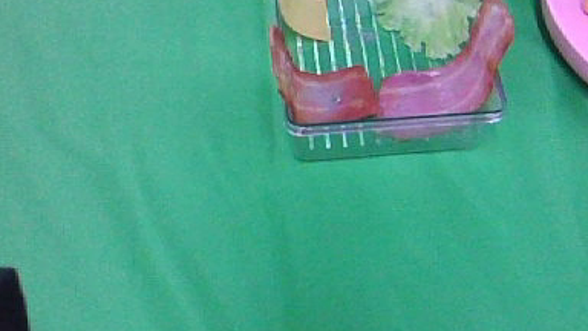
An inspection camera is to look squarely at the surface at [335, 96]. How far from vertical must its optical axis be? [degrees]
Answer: 5
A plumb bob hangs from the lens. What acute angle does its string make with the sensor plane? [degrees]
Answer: 63
